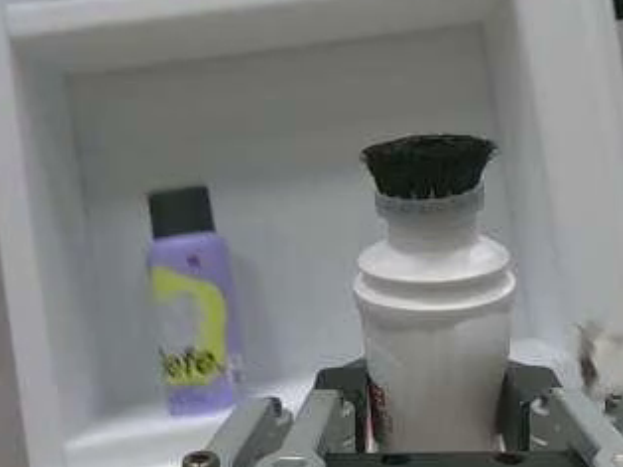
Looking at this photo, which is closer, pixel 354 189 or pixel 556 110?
pixel 556 110

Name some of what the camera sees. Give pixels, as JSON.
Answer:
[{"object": "white bottle", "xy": [431, 314]}]

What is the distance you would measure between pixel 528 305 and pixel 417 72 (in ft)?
0.526

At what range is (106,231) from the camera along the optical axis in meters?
0.491

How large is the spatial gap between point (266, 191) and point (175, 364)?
0.412 feet

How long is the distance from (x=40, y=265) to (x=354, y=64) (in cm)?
21.9

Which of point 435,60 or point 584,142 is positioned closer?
point 584,142

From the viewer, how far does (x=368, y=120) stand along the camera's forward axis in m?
0.490

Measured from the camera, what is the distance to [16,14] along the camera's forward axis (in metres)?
0.401

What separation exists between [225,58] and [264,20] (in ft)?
0.245

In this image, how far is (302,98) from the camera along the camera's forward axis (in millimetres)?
491

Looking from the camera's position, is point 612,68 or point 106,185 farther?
point 106,185

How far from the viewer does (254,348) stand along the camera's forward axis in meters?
0.485

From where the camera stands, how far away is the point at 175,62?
484 millimetres

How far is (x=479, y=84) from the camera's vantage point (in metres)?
0.483

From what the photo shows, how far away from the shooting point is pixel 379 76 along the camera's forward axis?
488 mm

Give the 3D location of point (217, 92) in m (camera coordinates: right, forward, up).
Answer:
(-0.058, 0.492, 0.088)

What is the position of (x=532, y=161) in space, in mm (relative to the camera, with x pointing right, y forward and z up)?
(119, 410, 38)
